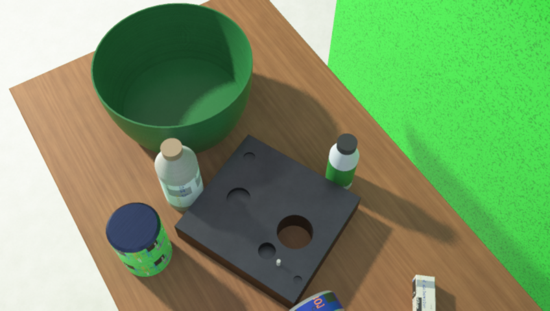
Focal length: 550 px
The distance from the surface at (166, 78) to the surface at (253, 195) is 30.7 cm.
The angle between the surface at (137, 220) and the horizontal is 0 degrees.
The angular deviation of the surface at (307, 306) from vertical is 82 degrees.
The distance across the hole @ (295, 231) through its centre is 5.5 cm.
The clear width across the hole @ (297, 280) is 1.3 cm.
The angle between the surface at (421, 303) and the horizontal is 0 degrees.
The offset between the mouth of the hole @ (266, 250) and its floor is 1.6 cm.
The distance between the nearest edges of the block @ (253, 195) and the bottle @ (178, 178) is 0.6 cm.
